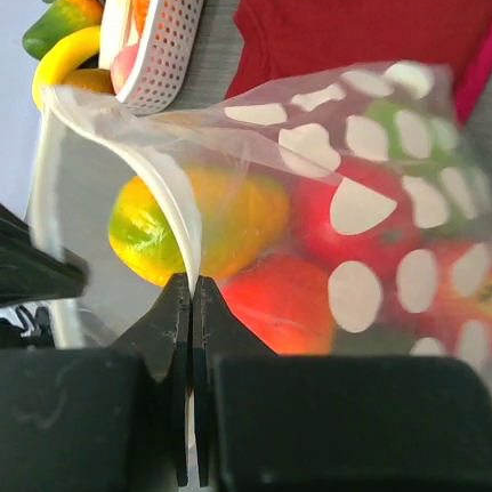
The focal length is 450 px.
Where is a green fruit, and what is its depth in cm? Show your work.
Pixel: (70, 14)
Endpoints: (23, 44), (96, 0)
Size in pixels = sqrt((96 - 23)^2 + (44 - 0)^2) = 85 px
Actual size ≈ 11.2 cm
Depth = focal length * actual size / size in pixels = 450 * 11.2 / 85 = 59.3 cm
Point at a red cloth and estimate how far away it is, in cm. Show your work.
Pixel: (306, 24)
Endpoints: (242, 34), (490, 23)
Size in pixels = sqrt((490 - 242)^2 + (34 - 23)^2) = 248 px
Actual size ≈ 20.8 cm
Depth = focal length * actual size / size in pixels = 450 * 20.8 / 248 = 37.7 cm
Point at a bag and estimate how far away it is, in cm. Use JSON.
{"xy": [329, 193], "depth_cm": 19.9}
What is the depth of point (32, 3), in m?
0.763
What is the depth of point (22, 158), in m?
0.843
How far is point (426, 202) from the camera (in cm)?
22.3
